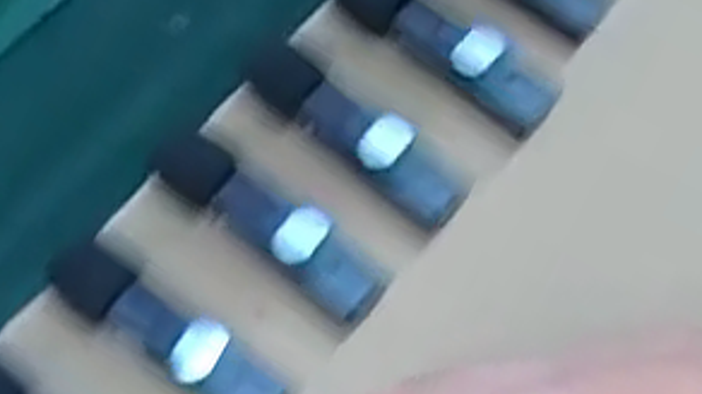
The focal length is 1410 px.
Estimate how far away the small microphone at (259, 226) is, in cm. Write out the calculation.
Opposite edges: (169, 140), (373, 304)
Real size parallel to the image plane ≈ 6.2 cm
Size in the image = sqrt((373 - 169)^2 + (304 - 140)^2) = 262 px
Distance = focal length * real size / size in the image = 1410 * 6.2 / 262 = 33.4 cm
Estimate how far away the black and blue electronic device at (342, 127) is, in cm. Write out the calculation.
Opposite edges: (260, 51), (456, 209)
Real size parallel to the image plane ≈ 6.1 cm
Size in the image = sqrt((456 - 260)^2 + (209 - 51)^2) = 252 px
Distance = focal length * real size / size in the image = 1410 * 6.1 / 252 = 34.1 cm
